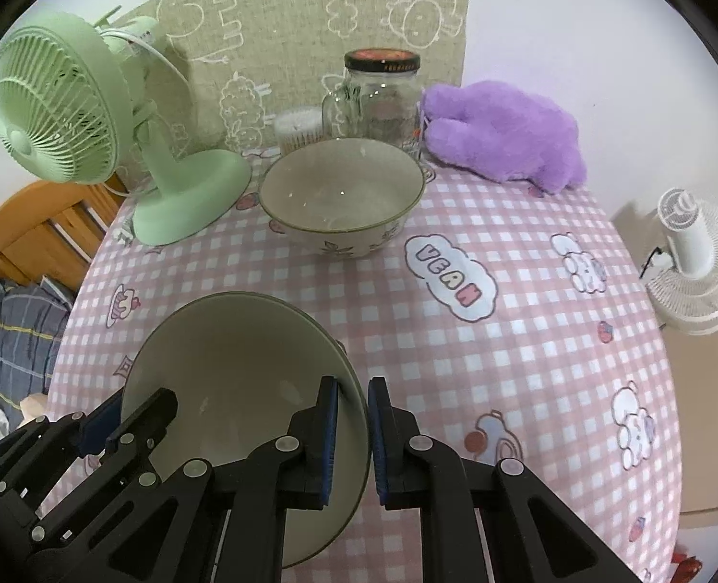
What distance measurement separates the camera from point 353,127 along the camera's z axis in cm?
26.2

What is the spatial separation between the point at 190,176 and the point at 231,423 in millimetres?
312

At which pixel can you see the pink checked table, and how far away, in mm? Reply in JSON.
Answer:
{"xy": [520, 366], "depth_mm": 195}

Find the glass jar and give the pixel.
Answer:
[381, 102]

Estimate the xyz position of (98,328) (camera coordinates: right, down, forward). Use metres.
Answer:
(-0.280, 0.034, 0.224)

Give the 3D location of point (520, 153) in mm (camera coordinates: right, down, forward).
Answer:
(181, -158, 271)

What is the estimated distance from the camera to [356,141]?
0.240 m

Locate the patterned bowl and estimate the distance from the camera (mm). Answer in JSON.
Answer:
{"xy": [341, 198], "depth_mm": 248}

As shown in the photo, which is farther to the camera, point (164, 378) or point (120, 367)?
point (120, 367)

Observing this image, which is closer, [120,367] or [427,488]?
[427,488]

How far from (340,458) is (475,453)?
0.381ft

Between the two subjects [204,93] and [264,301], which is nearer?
[264,301]

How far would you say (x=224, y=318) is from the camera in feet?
0.430

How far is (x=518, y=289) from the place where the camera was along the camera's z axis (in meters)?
0.231

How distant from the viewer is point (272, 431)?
0.141 m

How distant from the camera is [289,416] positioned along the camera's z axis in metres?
0.139

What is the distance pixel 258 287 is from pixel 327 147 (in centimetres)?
13.8

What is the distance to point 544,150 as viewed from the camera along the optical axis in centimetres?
26.4

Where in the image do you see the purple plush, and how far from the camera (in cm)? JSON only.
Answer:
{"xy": [506, 131], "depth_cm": 26.4}

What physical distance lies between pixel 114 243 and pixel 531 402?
1.598 feet

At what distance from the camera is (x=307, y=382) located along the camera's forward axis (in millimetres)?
128
